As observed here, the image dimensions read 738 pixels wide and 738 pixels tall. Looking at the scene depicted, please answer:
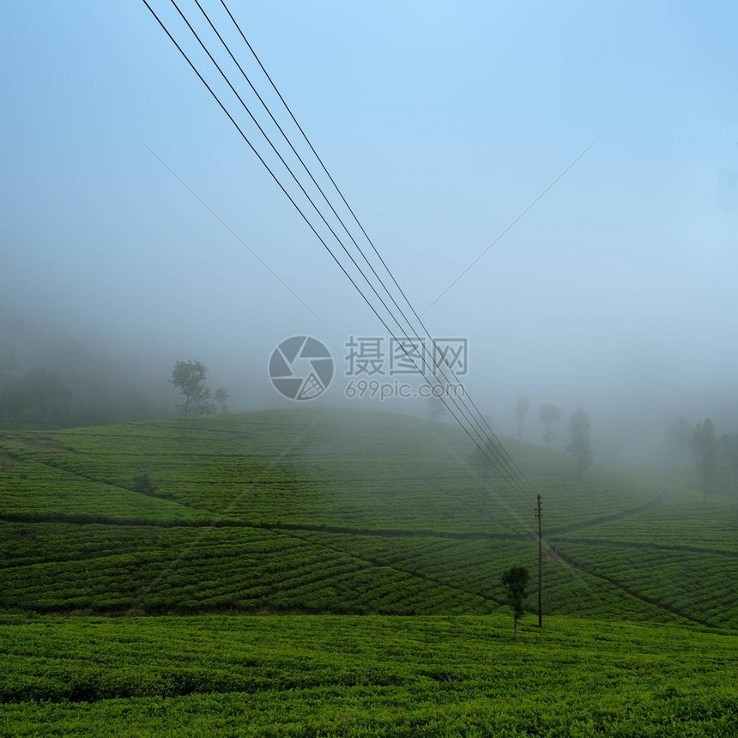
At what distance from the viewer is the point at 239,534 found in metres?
46.8

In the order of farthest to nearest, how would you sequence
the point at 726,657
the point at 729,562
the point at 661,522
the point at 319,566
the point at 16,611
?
1. the point at 661,522
2. the point at 729,562
3. the point at 319,566
4. the point at 16,611
5. the point at 726,657

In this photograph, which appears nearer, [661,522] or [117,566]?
[117,566]

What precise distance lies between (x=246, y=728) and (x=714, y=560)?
60.6 m

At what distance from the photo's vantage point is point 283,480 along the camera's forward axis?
6925 centimetres

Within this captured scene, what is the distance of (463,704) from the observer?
14.7 m

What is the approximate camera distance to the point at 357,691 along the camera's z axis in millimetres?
16516

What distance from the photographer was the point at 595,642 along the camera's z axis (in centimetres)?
2662

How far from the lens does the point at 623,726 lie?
38.0 ft

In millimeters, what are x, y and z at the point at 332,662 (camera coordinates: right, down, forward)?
(-1671, 13429, 19547)

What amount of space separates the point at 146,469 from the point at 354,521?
1338 inches

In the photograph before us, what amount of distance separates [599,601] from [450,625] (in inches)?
762

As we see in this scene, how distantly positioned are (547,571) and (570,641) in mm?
21245

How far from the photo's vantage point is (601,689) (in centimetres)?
1633

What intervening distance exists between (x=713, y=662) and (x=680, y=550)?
4018 centimetres

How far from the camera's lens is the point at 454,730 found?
12.2 meters

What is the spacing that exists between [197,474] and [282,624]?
1777 inches

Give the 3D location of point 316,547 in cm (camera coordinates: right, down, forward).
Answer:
(-573, 1943, 4631)

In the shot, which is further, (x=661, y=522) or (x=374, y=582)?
(x=661, y=522)

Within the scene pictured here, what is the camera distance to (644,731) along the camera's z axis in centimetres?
1125

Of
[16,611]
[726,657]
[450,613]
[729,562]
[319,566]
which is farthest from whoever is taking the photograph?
[729,562]

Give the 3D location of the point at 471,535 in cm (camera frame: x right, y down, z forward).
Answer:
(1352, 2200, 5622)

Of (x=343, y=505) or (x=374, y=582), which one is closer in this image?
(x=374, y=582)
